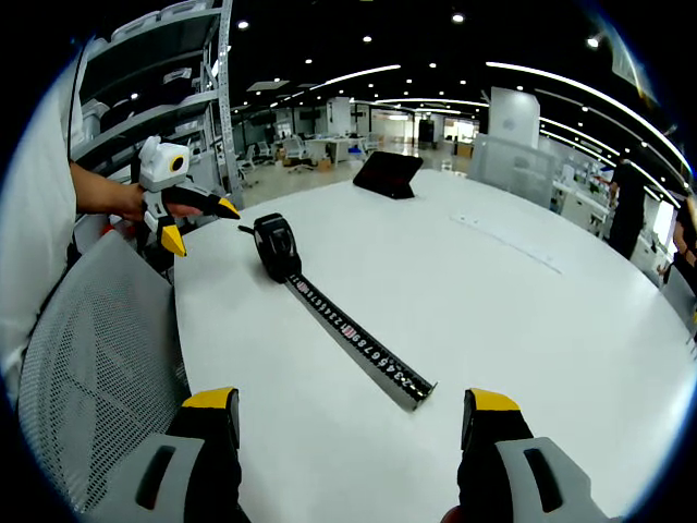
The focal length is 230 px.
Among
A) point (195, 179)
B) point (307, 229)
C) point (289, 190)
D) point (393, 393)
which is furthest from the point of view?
point (289, 190)

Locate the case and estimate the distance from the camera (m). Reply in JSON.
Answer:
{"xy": [274, 246], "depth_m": 0.290}

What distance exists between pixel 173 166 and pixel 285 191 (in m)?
3.267

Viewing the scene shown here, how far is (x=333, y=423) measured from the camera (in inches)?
6.41

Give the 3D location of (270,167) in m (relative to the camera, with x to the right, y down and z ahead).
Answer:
(-1.912, -2.555, 4.735)

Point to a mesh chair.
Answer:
(99,361)

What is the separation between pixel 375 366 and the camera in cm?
19.7

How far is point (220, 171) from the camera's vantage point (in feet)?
3.686

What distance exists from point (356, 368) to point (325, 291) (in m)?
0.119

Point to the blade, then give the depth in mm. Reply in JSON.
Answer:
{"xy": [354, 343], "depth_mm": 221}

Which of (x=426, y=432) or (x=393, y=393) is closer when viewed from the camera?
(x=426, y=432)

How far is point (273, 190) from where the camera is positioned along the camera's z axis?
3.341 meters

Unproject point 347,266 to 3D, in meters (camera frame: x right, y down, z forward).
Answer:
(-0.006, -0.015, 0.338)

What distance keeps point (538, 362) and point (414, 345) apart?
0.155 metres

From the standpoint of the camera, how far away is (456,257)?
346mm

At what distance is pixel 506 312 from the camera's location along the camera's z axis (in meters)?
0.249

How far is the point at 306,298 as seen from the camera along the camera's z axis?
278 mm

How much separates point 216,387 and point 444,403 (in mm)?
219

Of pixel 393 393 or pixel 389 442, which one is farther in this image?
pixel 393 393

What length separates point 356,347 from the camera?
0.217 metres
